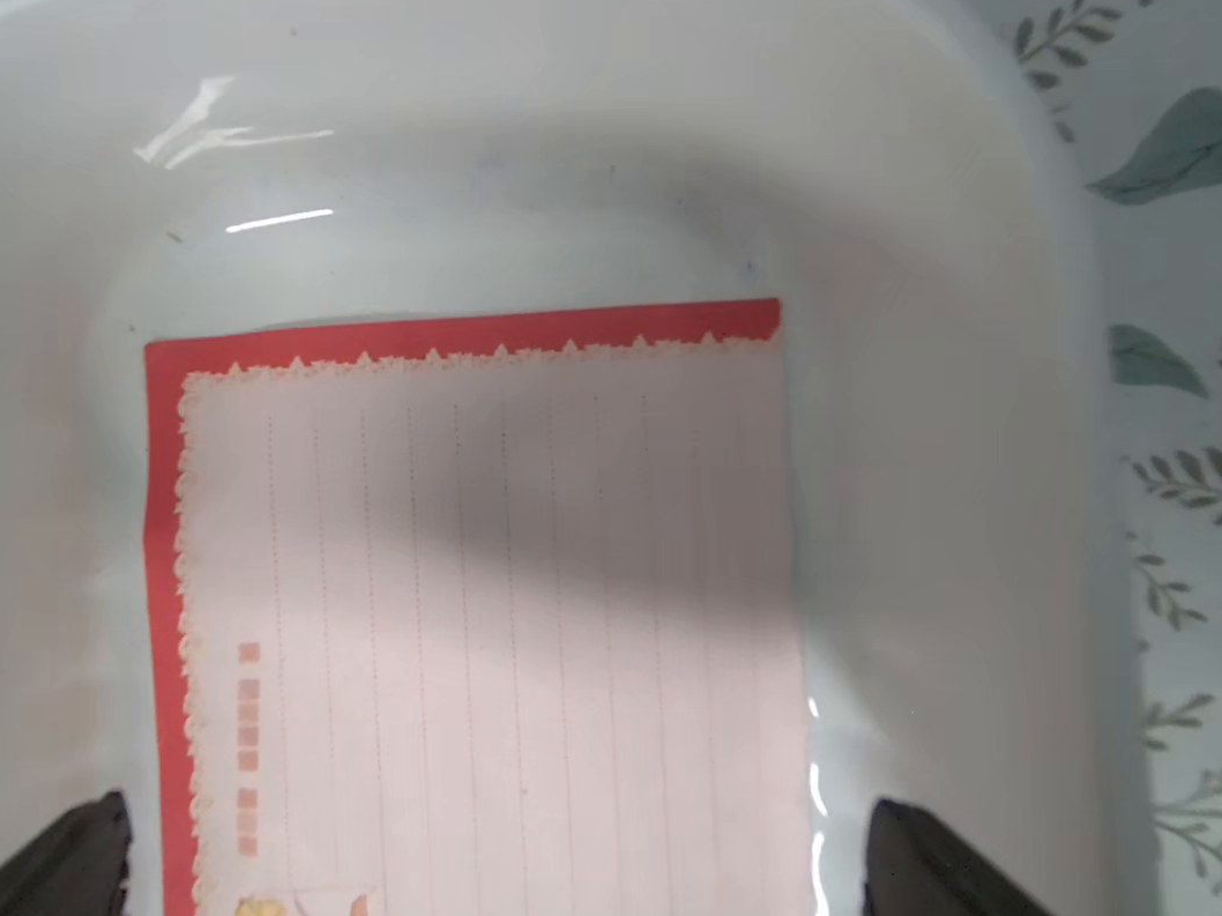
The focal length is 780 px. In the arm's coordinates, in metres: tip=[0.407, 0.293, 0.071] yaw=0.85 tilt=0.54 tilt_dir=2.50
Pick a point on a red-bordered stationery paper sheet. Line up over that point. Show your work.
Red-bordered stationery paper sheet: pixel (481, 705)
Where the gripper would land: (523, 713)
Offset right in the image ≈ -0.008 m
Offset up in the image ≈ 0.001 m
Image right, in the arm's axes = (cos(yaw), sin(yaw)) = (cos(0.85), sin(0.85)) = (0.660, 0.751)
Image up, in the arm's axes = (-sin(yaw), cos(yaw)) = (-0.751, 0.660)
Move = offset right × image right + offset up × image up = -0.008 × (0.660, 0.751) + 0.001 × (-0.751, 0.660) = (-0.006, -0.005) m
Goal = tip + move = (0.407, 0.293) + (-0.006, -0.005) = (0.401, 0.288) m
Length of the move = √((-0.006)² + (-0.005)²) = 0.008 m
Lined up before moving (within 0.02 m)? 0.008 < 0.02, so yes
